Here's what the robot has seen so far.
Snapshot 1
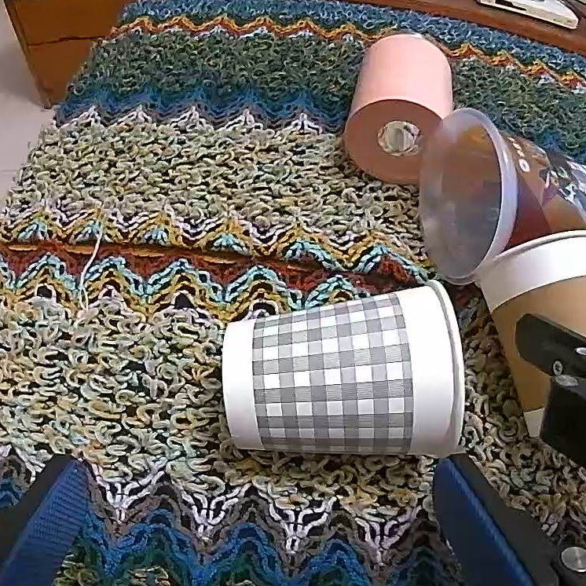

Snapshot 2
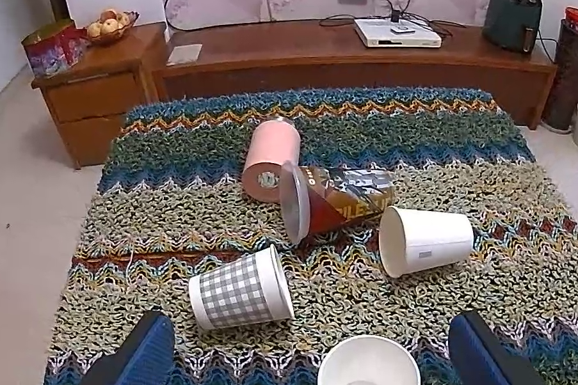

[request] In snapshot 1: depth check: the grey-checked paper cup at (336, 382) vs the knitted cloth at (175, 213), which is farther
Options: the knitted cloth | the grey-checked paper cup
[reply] the knitted cloth
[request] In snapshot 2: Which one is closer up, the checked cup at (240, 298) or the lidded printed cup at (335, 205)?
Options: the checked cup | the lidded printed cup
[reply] the checked cup
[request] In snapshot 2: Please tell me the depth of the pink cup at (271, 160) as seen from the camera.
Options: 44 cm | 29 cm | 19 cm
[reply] 44 cm
